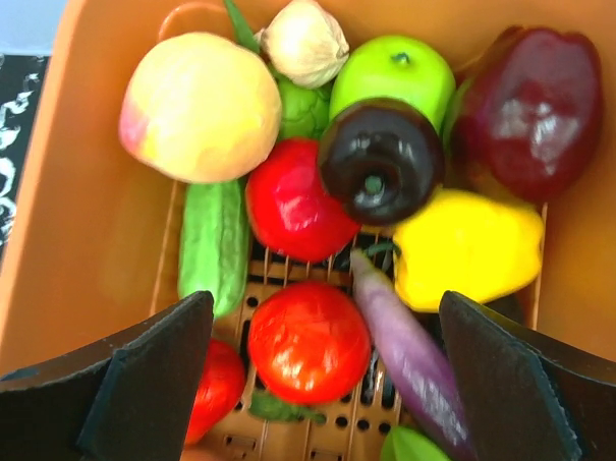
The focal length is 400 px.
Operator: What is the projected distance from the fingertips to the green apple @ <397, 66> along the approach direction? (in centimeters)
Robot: Roughly 14.1 cm ahead of the tips.
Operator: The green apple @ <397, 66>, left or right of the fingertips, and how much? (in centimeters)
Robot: Best guess: 4.1 cm right.
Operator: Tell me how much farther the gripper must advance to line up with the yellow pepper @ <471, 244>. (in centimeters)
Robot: 6.1 cm.
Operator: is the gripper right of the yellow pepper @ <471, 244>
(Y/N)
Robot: N
